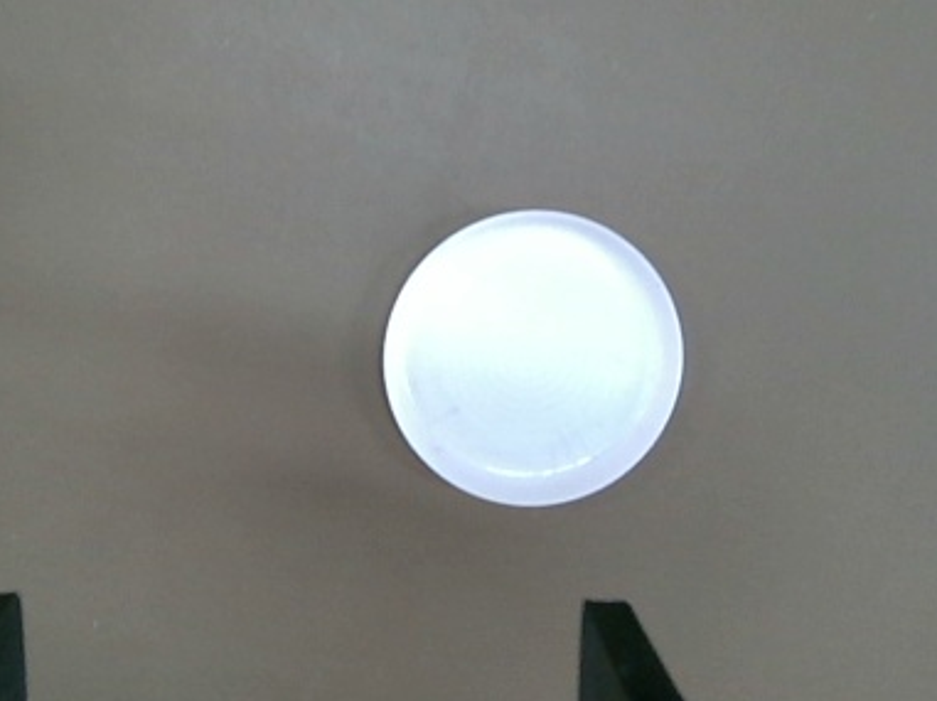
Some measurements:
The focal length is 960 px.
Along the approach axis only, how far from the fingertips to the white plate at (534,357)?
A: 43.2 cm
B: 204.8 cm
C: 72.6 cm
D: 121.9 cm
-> A
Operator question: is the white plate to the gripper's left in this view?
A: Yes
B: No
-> B
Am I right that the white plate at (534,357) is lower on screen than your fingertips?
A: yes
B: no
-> B
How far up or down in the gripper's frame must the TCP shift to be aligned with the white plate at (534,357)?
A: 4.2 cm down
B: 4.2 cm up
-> A
